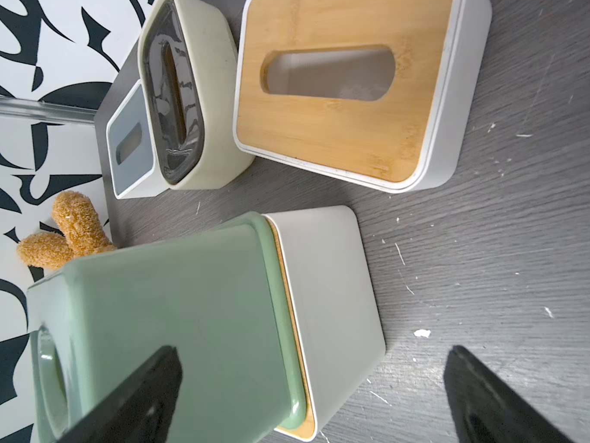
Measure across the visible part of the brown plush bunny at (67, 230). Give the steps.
True size ≈ 17.4 cm
Endpoints: (20, 257), (97, 215)
Size in pixels = √((97 − 20)² + (257 − 215)²) = 88 px
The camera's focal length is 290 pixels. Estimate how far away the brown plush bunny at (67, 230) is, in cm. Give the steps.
Depth = focal length × true size ÷ size in pixels = 290 × 17.4 ÷ 88 = 57.3 cm
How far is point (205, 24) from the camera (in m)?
0.314
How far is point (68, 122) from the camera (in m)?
0.757
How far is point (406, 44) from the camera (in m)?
0.160
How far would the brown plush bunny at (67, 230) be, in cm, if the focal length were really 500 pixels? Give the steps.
Depth = focal length × true size ÷ size in pixels = 500 × 17.4 ÷ 88 = 98.9 cm
